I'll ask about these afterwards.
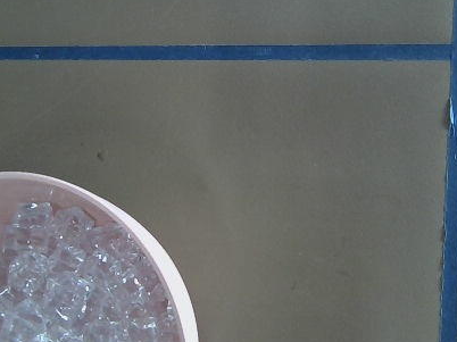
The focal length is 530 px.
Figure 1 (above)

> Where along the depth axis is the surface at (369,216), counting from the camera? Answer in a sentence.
The camera is 32.8 centimetres from the surface at (369,216).
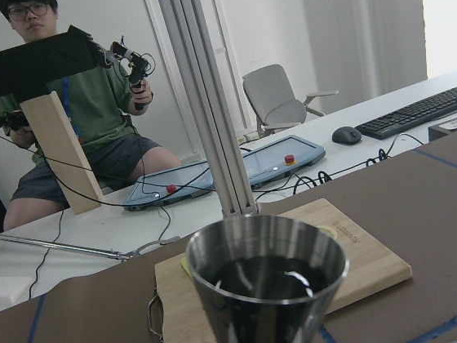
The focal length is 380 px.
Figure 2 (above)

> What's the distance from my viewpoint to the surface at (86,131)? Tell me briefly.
Looks like 157.9 centimetres.
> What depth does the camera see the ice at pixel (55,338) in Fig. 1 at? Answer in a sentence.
It's 31.3 centimetres away.
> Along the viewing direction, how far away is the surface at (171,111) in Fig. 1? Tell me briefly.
Close to 36.3 centimetres.
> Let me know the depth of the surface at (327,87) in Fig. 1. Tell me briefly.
33.9 centimetres, roughly.
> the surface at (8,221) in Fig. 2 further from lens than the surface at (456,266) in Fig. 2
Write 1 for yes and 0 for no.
1
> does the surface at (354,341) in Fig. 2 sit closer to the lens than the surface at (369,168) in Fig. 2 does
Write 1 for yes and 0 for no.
1
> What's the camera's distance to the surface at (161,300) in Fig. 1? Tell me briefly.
Roughly 31.4 centimetres.
